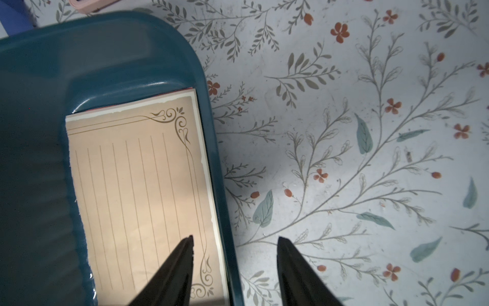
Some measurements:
**To get the teal box at <106, 53> more centred, should the arm rotate the camera a bit right?**
no

**Would someone who claims the teal box at <106, 53> lies right of the image centre be mistaken?**
yes

